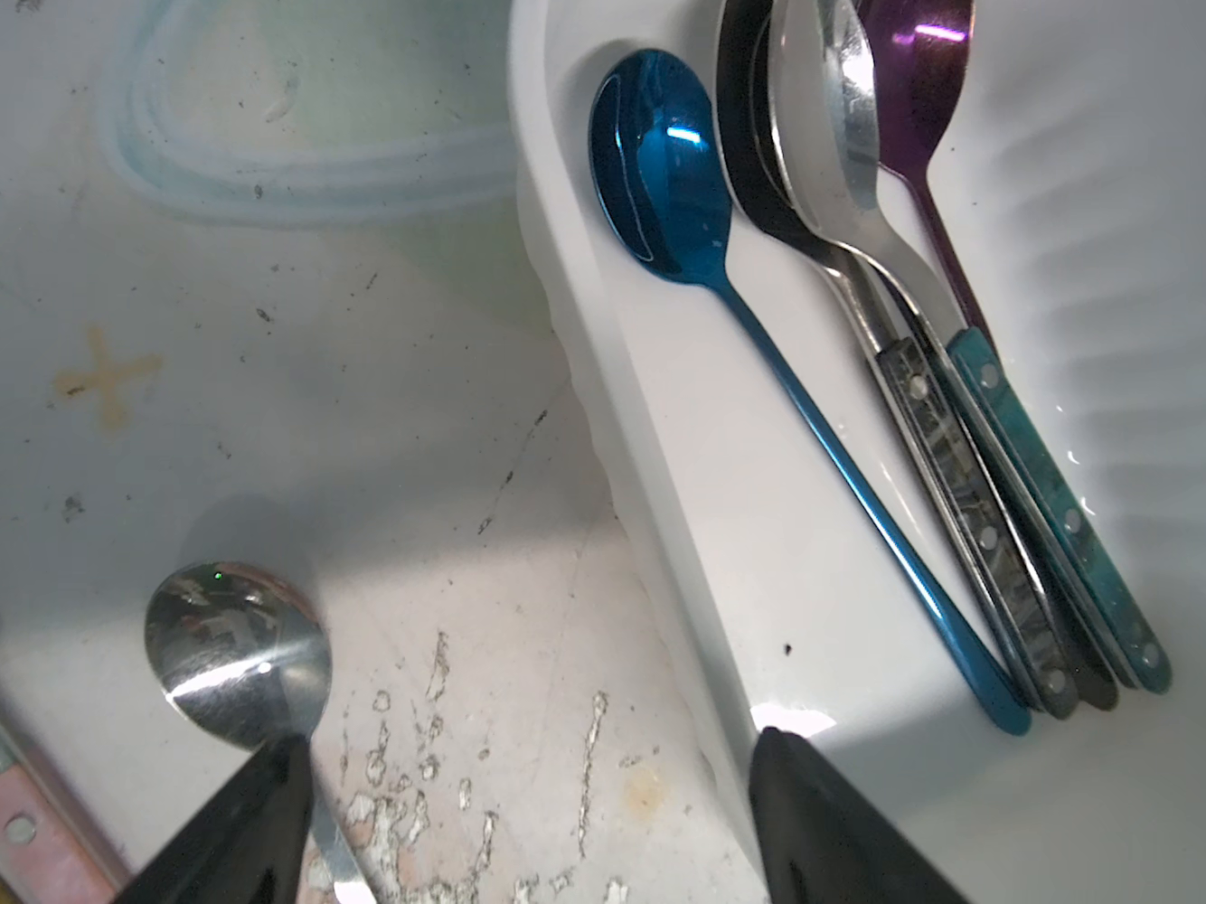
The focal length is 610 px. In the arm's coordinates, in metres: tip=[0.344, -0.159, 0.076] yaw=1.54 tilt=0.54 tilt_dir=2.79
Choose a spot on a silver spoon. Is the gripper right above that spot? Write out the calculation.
Silver spoon: at (237, 645)
Going straight down, the gripper lands at: (489, 602)
Offset right in the image ≈ -0.056 m
Offset up in the image ≈ 0.000 m
Image right, in the arm's axes = (cos(yaw), sin(yaw)) = (cos(1.54), sin(1.54)) = (0.031, 1.000)
Image up, in the arm's axes = (-sin(yaw), cos(yaw)) = (-1.000, 0.031)
Move = offset right * image right + offset up * image up = -0.056 * (0.031, 1.000) + 0.000 * (-1.000, 0.031) = (-0.002, -0.056) m
New position = tip + move = (0.344, -0.159) + (-0.002, -0.056) = (0.342, -0.215) m
Length of the move = sqrt((-0.002)^2 + (-0.056)^2) = 0.056 m
Lined up (within 0.02 m)? 0.056 >= 0.02, so no
